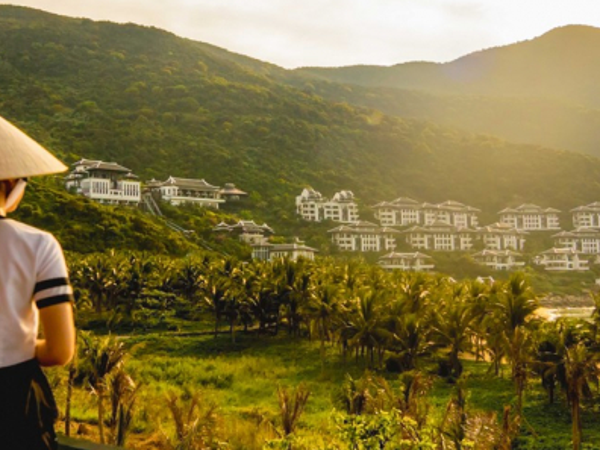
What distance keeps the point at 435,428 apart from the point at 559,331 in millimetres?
19062

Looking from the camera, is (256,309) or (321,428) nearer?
(321,428)

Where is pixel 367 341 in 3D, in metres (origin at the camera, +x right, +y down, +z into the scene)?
(2.99, 5.21, 35.04)

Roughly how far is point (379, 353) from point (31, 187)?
37279 mm

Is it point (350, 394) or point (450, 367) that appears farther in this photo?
point (450, 367)

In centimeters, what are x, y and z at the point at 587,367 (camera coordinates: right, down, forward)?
(914, 454, 2530)

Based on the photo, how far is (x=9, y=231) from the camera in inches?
86.7

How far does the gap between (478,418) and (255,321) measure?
28.6 metres

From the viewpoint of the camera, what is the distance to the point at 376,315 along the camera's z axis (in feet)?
110

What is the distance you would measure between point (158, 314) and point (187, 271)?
318 cm

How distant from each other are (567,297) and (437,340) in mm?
42679

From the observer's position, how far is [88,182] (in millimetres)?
76814

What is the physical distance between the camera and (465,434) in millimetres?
15399

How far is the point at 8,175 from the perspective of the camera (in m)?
2.30

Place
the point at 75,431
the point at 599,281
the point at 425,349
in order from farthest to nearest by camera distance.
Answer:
1. the point at 599,281
2. the point at 425,349
3. the point at 75,431

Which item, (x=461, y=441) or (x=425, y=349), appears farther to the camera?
(x=425, y=349)

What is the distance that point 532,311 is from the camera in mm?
30593

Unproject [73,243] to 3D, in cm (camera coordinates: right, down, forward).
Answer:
(-1645, 132, 5574)

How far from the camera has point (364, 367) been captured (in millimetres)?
35580

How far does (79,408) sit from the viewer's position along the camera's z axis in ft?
82.9

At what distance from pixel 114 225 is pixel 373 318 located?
32494 mm

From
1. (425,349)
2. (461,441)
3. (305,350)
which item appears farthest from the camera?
(305,350)

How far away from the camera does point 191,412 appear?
602 inches
